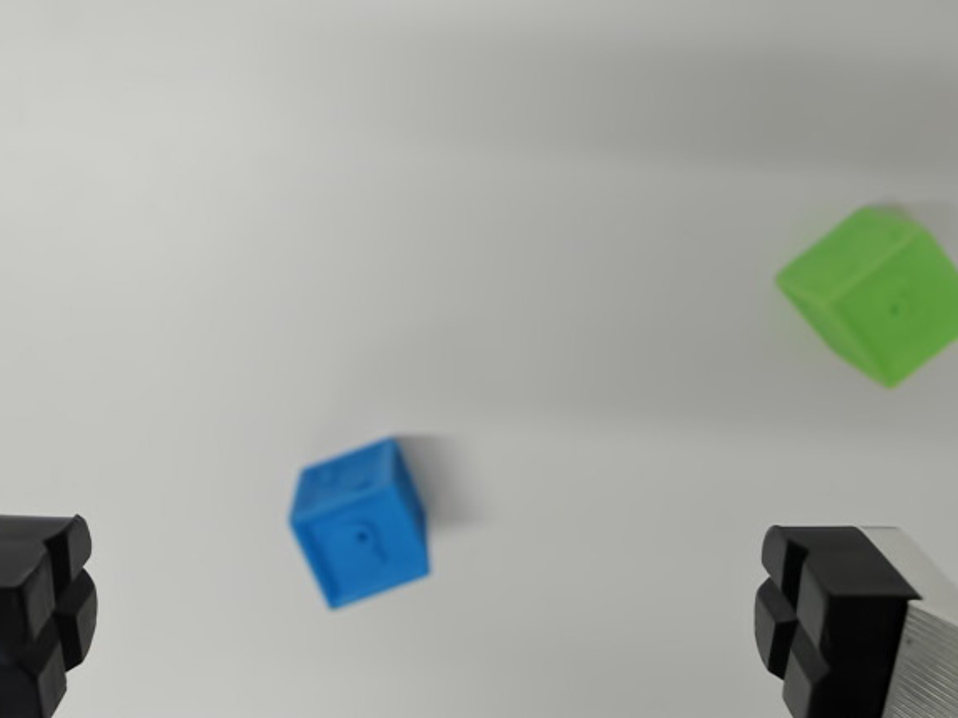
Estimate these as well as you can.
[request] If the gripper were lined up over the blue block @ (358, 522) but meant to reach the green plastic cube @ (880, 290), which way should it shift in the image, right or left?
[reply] right
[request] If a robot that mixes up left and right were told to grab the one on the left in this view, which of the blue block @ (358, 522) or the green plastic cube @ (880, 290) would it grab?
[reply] the green plastic cube
